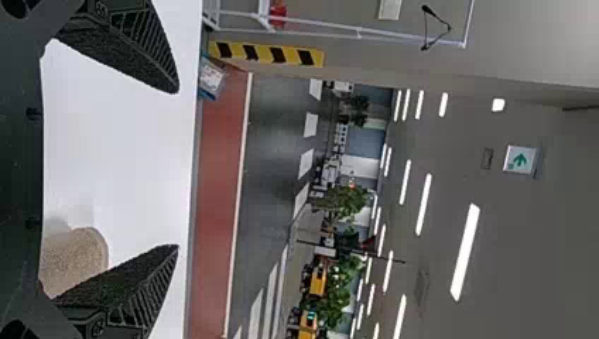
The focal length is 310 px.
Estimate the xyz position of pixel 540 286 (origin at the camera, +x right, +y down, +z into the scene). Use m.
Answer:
(1.913, 0.937, 2.407)

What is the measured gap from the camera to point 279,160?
15.625 feet

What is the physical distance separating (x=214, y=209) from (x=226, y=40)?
1.54 metres

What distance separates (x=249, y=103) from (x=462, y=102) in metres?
3.59

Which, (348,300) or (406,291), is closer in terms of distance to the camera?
(406,291)

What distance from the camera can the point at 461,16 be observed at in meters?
1.76

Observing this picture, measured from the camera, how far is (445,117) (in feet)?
18.61

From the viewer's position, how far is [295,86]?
516.7 centimetres

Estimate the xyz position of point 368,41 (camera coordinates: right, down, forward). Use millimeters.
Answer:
(422, -783, 1885)

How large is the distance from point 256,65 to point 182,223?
6.609ft

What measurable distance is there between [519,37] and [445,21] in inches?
16.27

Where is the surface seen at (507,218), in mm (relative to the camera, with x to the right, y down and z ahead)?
(2074, 498, 3020)

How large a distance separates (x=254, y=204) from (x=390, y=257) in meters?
6.08

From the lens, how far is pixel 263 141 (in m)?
3.87

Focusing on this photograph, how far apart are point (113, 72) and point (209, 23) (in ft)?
5.92

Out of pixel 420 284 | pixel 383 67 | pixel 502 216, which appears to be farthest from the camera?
pixel 420 284

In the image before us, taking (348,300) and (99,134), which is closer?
(99,134)

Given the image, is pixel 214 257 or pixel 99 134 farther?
pixel 214 257

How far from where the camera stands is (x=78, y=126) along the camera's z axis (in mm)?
299

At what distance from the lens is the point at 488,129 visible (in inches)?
149.45

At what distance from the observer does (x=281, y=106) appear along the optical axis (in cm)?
446.4

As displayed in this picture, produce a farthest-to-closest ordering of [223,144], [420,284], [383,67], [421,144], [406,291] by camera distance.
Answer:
[421,144] → [406,291] → [420,284] → [223,144] → [383,67]

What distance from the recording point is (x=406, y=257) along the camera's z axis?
700.1cm
